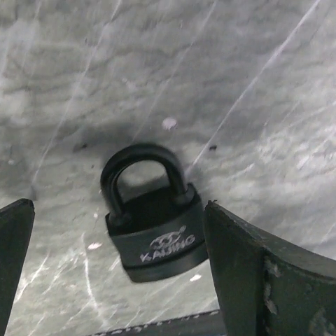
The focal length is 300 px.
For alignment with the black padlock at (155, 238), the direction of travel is right.
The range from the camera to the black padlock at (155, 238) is 16.0 centimeters.
